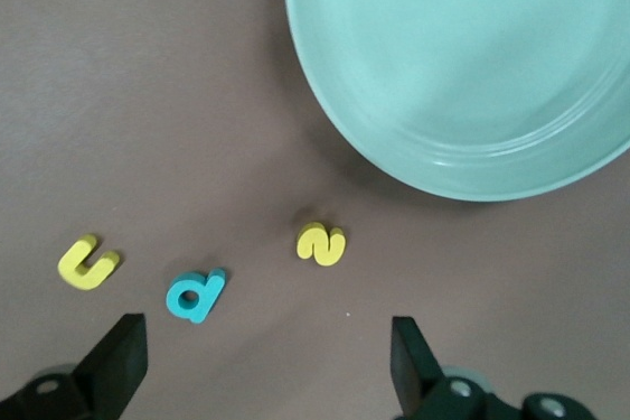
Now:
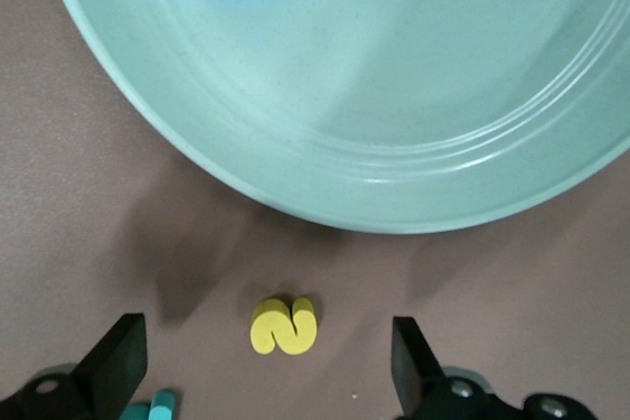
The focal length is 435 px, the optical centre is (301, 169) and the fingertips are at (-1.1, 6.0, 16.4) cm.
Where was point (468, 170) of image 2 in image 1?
[475, 168]
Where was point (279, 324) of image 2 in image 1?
[320, 239]
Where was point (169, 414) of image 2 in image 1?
[222, 284]
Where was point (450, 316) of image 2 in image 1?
[442, 268]
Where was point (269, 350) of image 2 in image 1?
[306, 256]
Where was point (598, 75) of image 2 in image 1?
[570, 132]
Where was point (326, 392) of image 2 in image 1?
[331, 303]
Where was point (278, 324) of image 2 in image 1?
[319, 239]
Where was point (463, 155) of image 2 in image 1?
[474, 158]
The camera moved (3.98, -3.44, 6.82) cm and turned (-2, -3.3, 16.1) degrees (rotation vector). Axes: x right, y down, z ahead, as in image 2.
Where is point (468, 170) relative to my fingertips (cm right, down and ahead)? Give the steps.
Match in image 1: (475, 168)
Lens distortion: small
Without the rotation = (475, 168) rotated by (2, 3.3, -16.1) degrees = (495, 100)
Shift in y = 100 - 170 = -70 px
Pixels from centre = 100 - 169 = -69 px
Depth = (focal length * move down - pixels from centre * move ahead) / shift = (435 * (-3.44) - (-69) * 6.82) / (-70) = (-1496.4 - (-470.58)) / (-70) = -1025.82 / (-70) = 14.7 cm
Right of the camera = (x - centre x) * depth / focal length = (468 - 301) * 14.7 / 435 = 5.6 cm
Down from the camera = (y - centre y) * depth / focal length = (170 - 169) * 14.7 / 435 = 0.0 cm
From the fingertips = (right, down, depth) - fingertips = (5.6, 0.0, 14.7) - (-1.1, 6.0, 16.4) = (6.7, -6.0, -1.7) cm
Between the fingers? no
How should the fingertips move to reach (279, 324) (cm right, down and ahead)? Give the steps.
Match in image 1: (320, 239)
Lens distortion: small
Without the rotation = (320, 239) rotated by (2, 3.3, -16.1) degrees = (361, 213)
Shift in y = 213 - 324 = -111 px
Pixels from centre = 213 - 169 = 44 px
Depth = (focal length * move down - pixels from centre * move ahead) / shift = (435 * (-3.44) - 44 * 6.82) / (-111) = (-1496.4 - 300.08) / (-111) = -1796.48 / (-111) = 16.2 cm
Right of the camera = (x - centre x) * depth / focal length = (279 - 301) * 16.2 / 435 = -0.8 cm
Down from the camera = (y - centre y) * depth / focal length = (324 - 169) * 16.2 / 435 = 5.8 cm
From the fingertips = (right, down, depth) - fingertips = (-0.8, 5.8, 16.2) - (-1.1, 6.0, 16.4) = (0.3, -0.2, -0.2) cm
Between the fingers? yes
